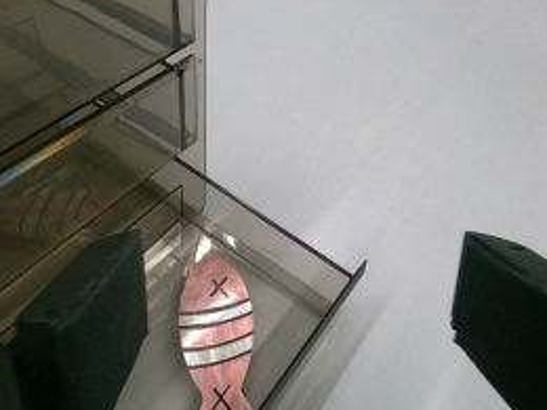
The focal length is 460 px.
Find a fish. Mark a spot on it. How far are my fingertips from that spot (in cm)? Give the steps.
Where the fingertips would meet: pixel (299, 261), depth ≈ 11.4 cm
Fish: pixel (215, 314), depth ≈ 14.4 cm
Ahead = object depth - fingertip depth = 14.4 - 11.4 = 3.0 cm
Right of the fingertips ≈ -2.4 cm
Down from the fingertips ≈ 1.9 cm
Total distance = sqrt(ahead^2 + right^2 + down^2) = sqrt(3.0^2 + (-2.4)^2 + 1.9^2) = 4.3 cm
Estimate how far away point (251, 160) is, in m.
0.199
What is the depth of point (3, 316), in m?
0.120
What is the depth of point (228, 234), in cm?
16.7
